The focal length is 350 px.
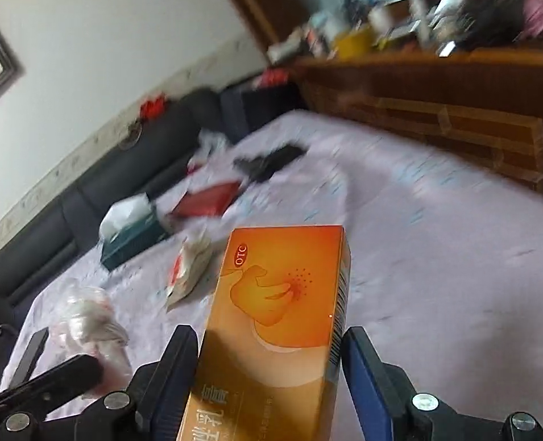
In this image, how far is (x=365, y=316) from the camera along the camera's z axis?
29.1cm

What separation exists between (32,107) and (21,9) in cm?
60.0

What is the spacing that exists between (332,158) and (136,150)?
4.236ft

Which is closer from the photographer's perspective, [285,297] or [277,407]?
[277,407]

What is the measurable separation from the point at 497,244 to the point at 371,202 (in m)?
0.18

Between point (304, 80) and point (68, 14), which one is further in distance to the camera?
point (68, 14)

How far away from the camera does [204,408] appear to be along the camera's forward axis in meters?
0.10

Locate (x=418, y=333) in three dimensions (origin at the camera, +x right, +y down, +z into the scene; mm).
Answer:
(118, 88, 250)

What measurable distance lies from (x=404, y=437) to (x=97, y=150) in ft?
6.48

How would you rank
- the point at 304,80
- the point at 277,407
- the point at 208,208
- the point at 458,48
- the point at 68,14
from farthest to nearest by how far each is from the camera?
the point at 68,14 > the point at 304,80 > the point at 208,208 > the point at 458,48 > the point at 277,407

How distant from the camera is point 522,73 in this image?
0.38 m

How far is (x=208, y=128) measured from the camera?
1.58 metres

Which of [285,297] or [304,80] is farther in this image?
[304,80]

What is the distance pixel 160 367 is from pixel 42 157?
2.03 meters

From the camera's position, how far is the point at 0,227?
5.456ft

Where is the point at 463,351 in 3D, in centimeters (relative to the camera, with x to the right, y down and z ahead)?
(14.2, 9.4, 21.6)

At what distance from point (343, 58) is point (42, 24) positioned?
1.67 metres

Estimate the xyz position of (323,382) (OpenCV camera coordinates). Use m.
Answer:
(0.015, 0.047, 0.094)

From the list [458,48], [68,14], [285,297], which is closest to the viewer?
[285,297]

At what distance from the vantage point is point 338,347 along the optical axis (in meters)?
0.11

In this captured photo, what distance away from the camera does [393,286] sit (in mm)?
303

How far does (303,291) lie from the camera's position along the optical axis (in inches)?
4.41

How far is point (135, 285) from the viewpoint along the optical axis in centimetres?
56.4
